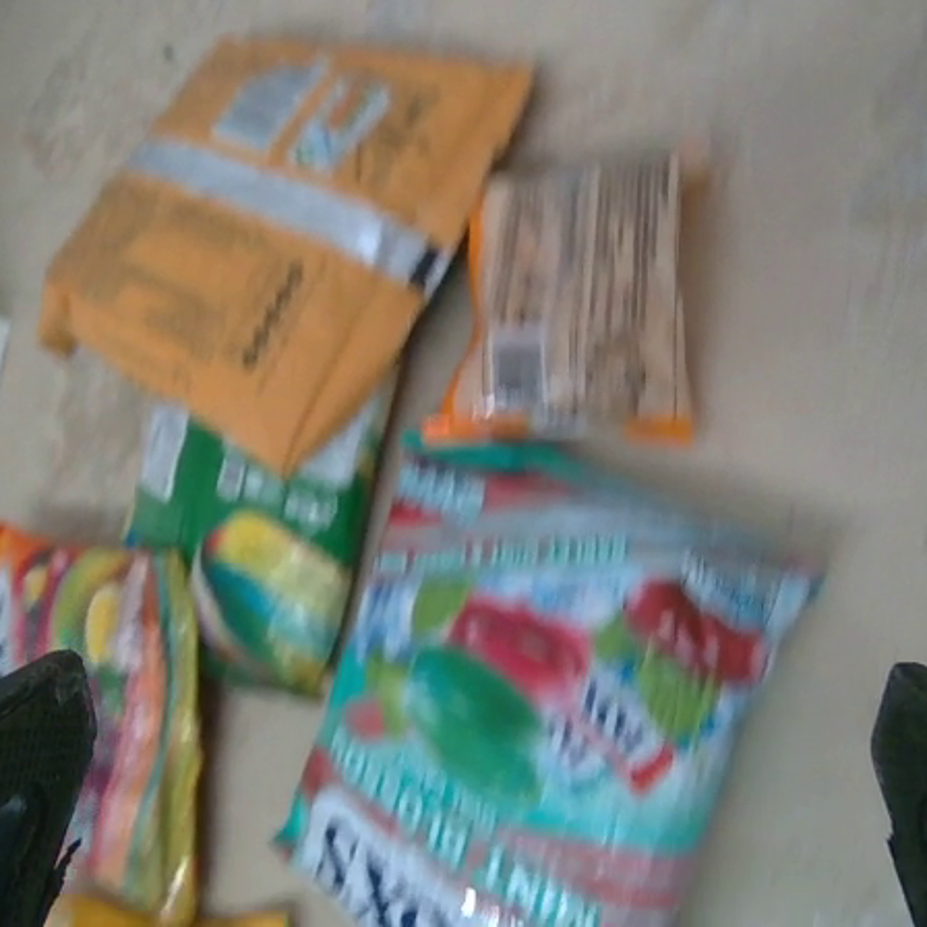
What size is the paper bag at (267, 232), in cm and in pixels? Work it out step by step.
Real size ≈ 14.4 cm
Edge pixels: (176, 401), (367, 48)
Size in pixels = √((367 − 176)² + (401 − 48)²) = 401 px
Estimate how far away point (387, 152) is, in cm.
26.7
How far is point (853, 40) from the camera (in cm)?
21.8
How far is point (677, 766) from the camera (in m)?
0.187
